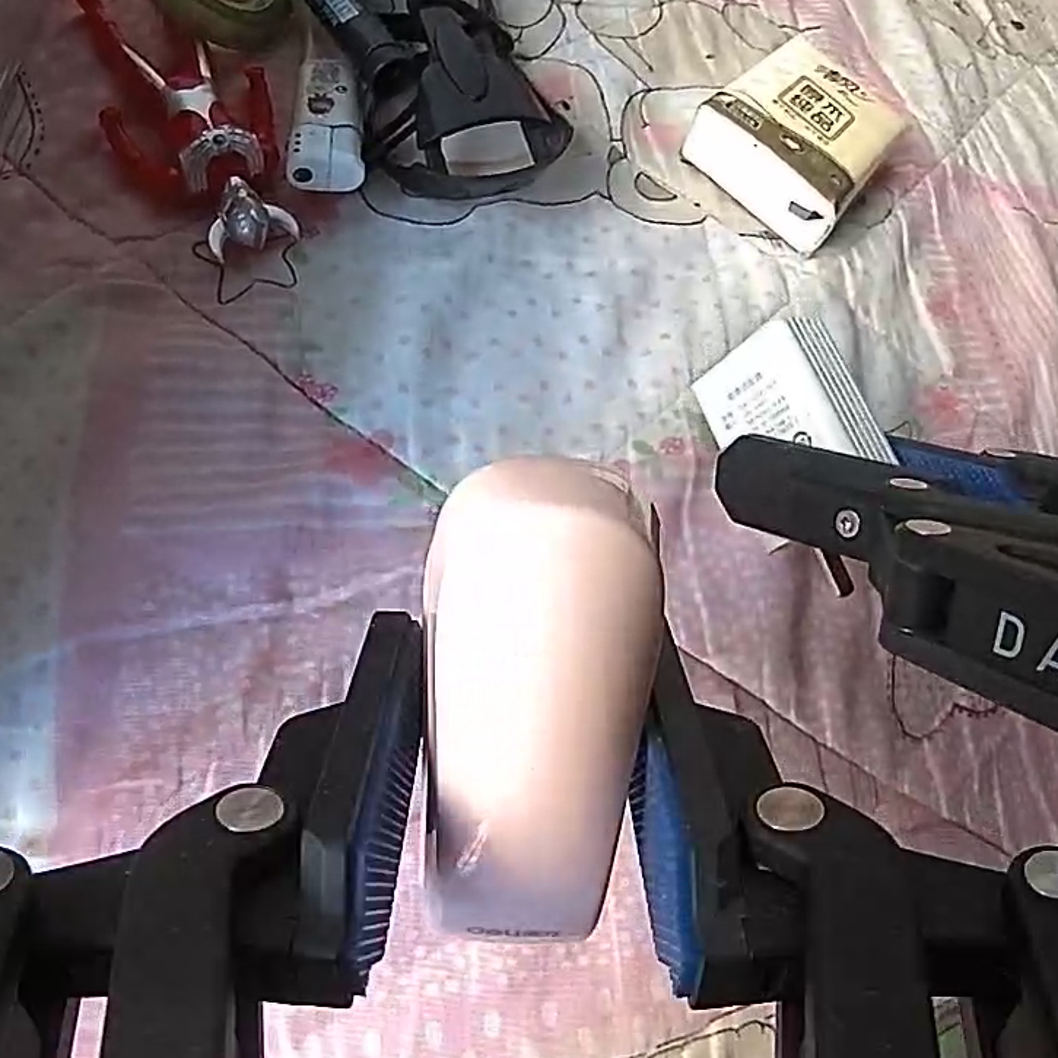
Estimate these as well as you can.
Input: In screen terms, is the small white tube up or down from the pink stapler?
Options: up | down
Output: up
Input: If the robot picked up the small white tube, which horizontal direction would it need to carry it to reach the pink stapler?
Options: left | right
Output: right
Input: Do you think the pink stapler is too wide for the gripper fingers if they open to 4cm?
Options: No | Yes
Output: No
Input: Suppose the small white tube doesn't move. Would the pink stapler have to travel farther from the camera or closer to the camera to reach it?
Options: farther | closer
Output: farther
